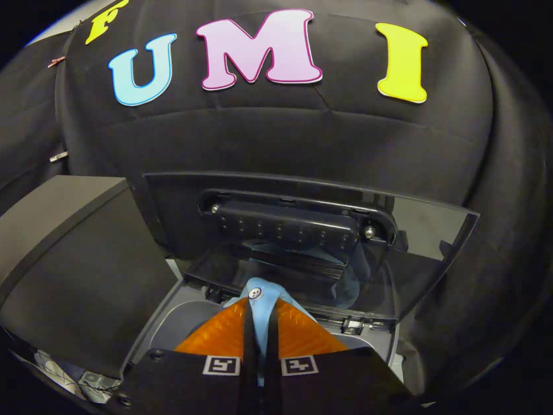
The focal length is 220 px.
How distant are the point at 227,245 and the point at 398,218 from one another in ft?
0.617

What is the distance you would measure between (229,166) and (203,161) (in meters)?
0.097

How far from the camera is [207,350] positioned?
0.232 ft

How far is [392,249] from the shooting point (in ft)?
0.589

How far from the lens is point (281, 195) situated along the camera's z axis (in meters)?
0.185

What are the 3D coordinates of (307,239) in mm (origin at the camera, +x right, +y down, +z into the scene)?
(27, 32, 183)

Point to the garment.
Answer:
(259,295)

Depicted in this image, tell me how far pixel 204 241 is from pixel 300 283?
0.134 m

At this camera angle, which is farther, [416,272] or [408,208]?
[416,272]

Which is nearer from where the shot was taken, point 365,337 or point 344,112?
point 365,337

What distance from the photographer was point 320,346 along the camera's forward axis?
0.253 feet

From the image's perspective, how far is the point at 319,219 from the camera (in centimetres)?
17.4

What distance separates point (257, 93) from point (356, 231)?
54.9cm

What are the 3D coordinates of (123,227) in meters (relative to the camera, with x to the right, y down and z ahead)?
(-0.215, 0.030, 0.248)

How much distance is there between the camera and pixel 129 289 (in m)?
0.248

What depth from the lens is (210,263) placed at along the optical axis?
0.934ft

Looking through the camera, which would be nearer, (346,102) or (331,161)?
(346,102)

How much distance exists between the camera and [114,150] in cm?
68.6
